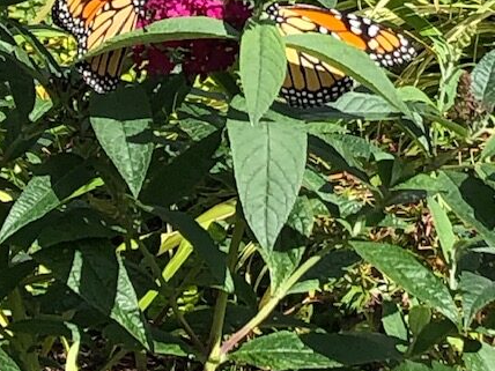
camera depth of the green stalk located at <14, 297> (metres):
0.620
depth of the monarch butterfly located at <344, 28> (metres):
0.537
the point at <171, 182> depth estimate (metres):
0.559
